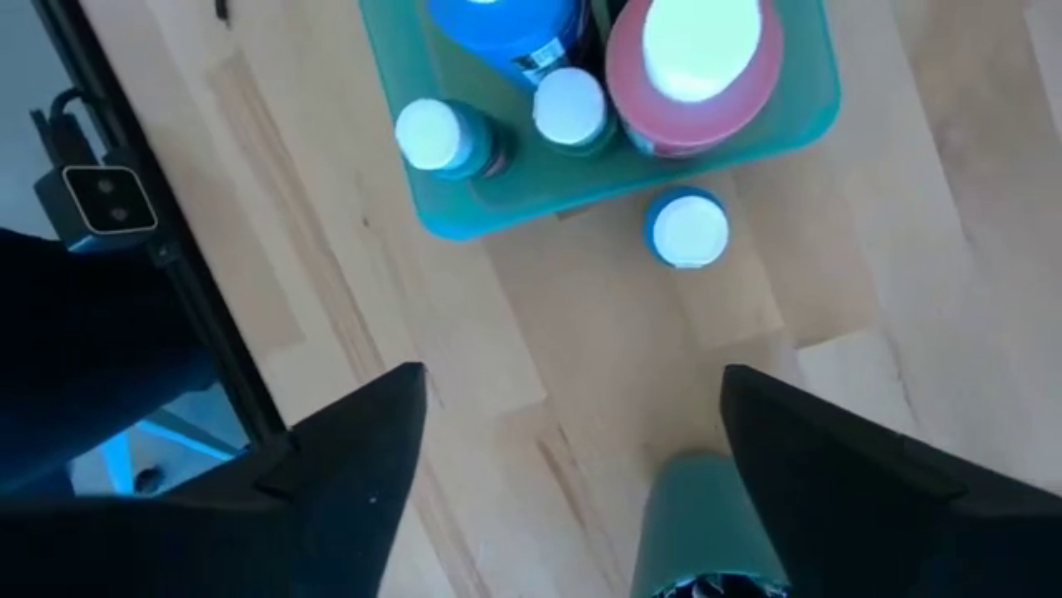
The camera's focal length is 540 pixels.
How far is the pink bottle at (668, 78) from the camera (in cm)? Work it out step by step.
True size: about 4.7 cm
Opposite edges: (608, 78), (777, 78)
Size in the image = 777 - 608 = 169 px
Depth = focal length * true size / size in the image = 540 * 4.7 / 169 = 15.0 cm
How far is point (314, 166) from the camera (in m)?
0.331
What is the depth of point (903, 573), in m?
0.062
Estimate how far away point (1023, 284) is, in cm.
26.5
